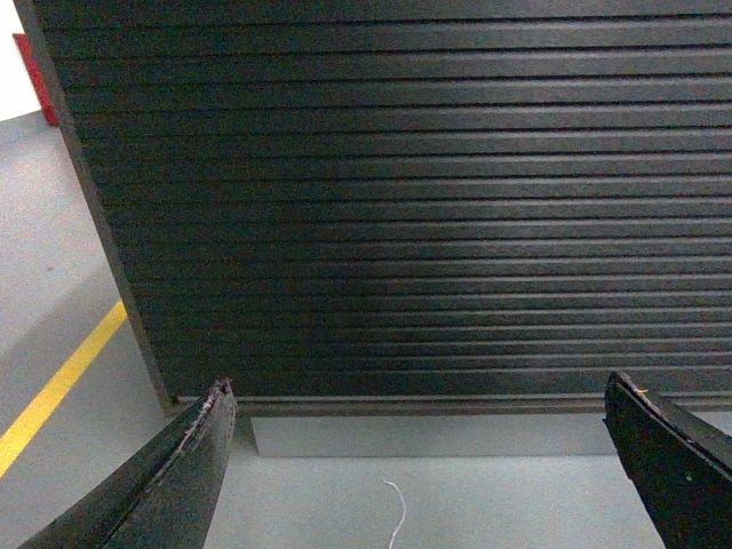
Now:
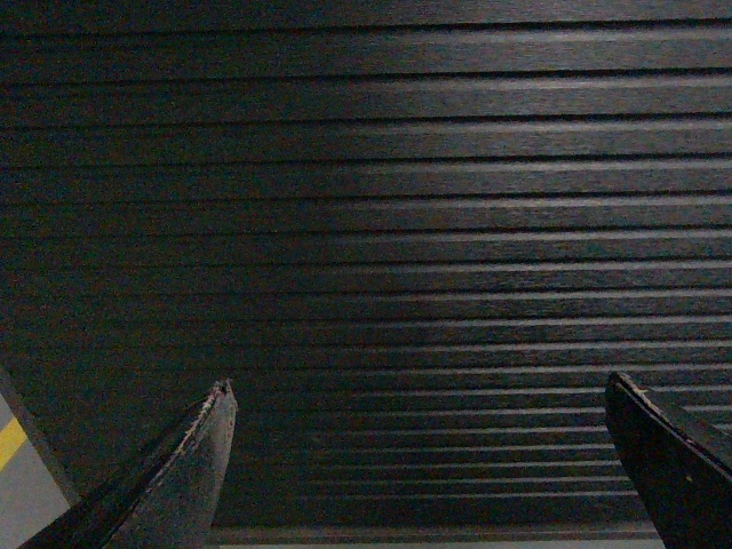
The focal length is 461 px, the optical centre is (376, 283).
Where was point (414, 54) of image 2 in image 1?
[403, 52]
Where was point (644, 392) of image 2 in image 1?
on the gripper
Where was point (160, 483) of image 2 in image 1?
on the gripper
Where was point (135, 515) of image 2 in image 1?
on the gripper
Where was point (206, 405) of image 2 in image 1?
on the gripper
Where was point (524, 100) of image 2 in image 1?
[474, 81]
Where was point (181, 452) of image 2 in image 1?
on the gripper
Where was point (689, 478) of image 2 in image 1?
on the gripper
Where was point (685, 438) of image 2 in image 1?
on the gripper
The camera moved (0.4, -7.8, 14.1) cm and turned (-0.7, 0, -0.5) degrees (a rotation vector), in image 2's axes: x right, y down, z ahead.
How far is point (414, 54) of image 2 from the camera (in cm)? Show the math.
Match in image 1: (403, 52)
Lens distortion: small
Without the rotation = (403, 52) rotated by (0.7, 0, 0.5) degrees = (405, 45)
Shift in x = 405 - 414 = -9 px, too small to triangulate
Depth by eye ≈ 24.1 cm
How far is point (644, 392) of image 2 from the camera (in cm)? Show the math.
Match in image 1: it moves with the camera, so can't triangulate
Depth by eye ≈ 9.1 cm
